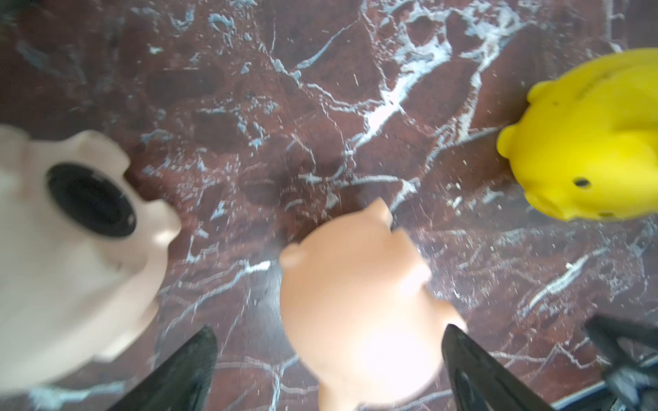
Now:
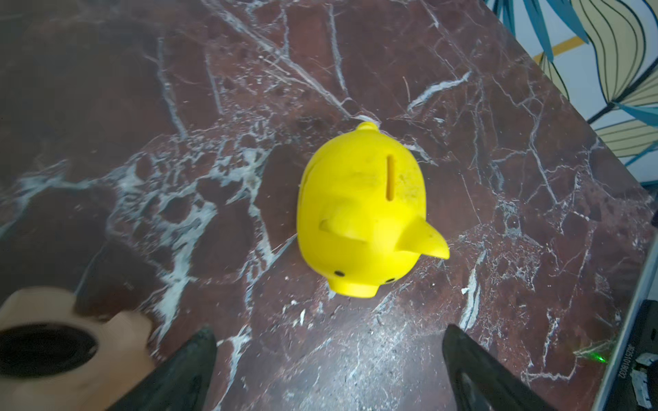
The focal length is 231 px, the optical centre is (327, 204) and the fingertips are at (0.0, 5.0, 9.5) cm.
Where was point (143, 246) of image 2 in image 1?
[381, 48]
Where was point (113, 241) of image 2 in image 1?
[361, 25]
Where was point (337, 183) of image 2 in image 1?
out of view
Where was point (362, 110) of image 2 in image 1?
[622, 40]
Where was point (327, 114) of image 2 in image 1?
[592, 20]
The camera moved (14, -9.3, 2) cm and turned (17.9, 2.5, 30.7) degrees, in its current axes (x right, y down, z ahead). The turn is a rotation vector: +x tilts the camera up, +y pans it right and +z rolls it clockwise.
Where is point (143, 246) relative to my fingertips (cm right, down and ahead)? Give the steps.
In image 1: (381, 48)
Lens distortion: small
Without the rotation = (381, 48) rotated by (-17.9, -2.5, -30.7) degrees = (307, 133)
Parallax in x = 307 - 143 = 164 px
Pixels from centre = 307 - 327 = -20 px
Depth = (focal length * move right - pixels from centre * move ahead) / parallax = (231 * 14 - (-20) * 2) / 164 = (3234 - (-40)) / 164 = 3274 / 164 = 20.0 cm
Right of the camera ≈ -16.0 cm
Down from the camera ≈ 3.4 cm
Offset = (right, down, depth) - fingertips = (-16.0, 3.4, 20.0) - (0.0, 5.0, 9.5) = (-16.0, -1.6, 10.5) cm
Is that point where the fingertips would close? no
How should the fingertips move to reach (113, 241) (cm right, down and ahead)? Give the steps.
In image 1: (361, 25)
Lens distortion: small
Without the rotation = (361, 25) rotated by (-17.9, -2.5, -30.7) degrees = (283, 126)
Parallax in x = 283 - 113 = 170 px
Pixels from centre = 283 - 327 = -44 px
Depth = (focal length * move right - pixels from centre * move ahead) / parallax = (231 * 14 - (-44) * 2) / 170 = (3234 - (-88)) / 170 = 3322 / 170 = 19.5 cm
Right of the camera ≈ -18.2 cm
Down from the camera ≈ 3.0 cm
Offset = (right, down, depth) - fingertips = (-18.2, 3.0, 19.5) - (0.0, 5.0, 9.5) = (-18.2, -2.0, 10.0) cm
Is that point where the fingertips would close? no
